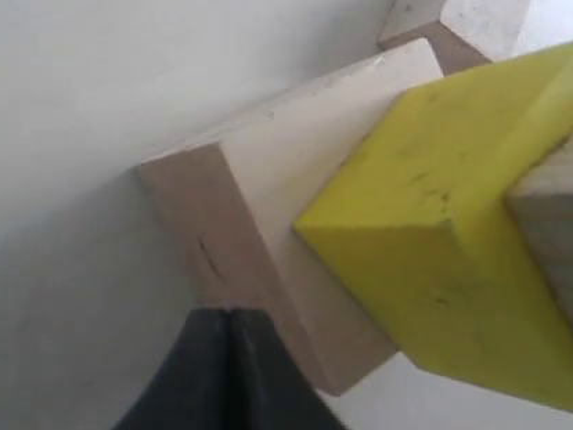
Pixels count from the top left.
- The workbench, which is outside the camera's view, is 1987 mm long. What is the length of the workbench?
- The workbench is 1987 mm long.
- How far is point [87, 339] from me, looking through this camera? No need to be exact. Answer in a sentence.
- I'd say 238mm.
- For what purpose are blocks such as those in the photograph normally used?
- Stacking and building.
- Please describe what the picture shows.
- The picture shows a close view of a yellow block against a pale block with a brownish side, with parts of other blocks at the right, a pale surface around them and a dark, blurred shape at the bottom edge.
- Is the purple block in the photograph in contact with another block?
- The block is yellow, not purple.
